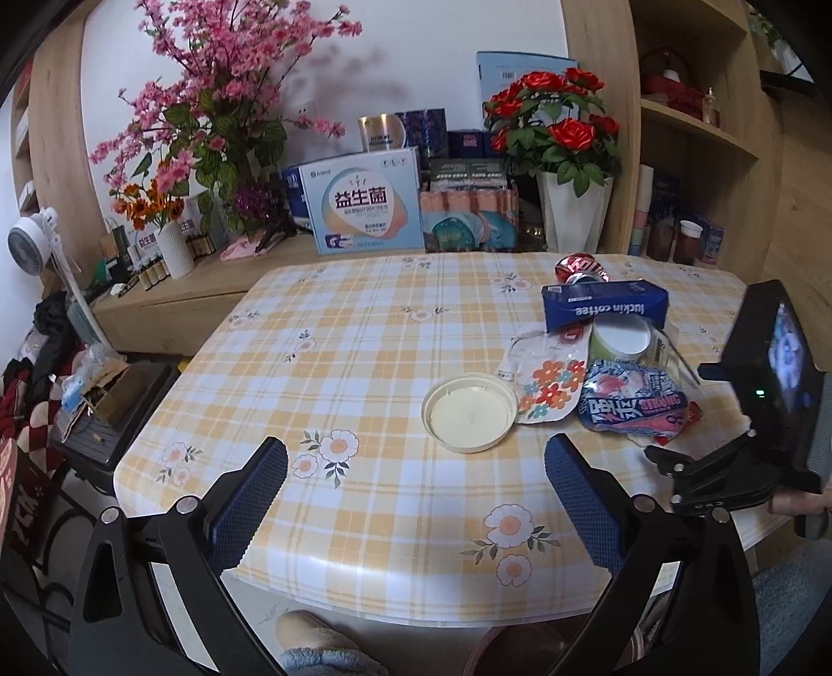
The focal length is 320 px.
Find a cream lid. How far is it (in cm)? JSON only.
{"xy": [469, 411], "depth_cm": 31.0}
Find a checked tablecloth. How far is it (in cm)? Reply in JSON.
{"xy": [364, 338], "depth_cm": 42.3}
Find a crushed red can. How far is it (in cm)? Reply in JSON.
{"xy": [580, 268], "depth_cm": 44.8}
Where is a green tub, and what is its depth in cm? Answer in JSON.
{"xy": [622, 341], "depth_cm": 28.5}
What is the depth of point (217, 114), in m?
0.580
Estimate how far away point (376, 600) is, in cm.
18.5
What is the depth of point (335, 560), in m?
0.204
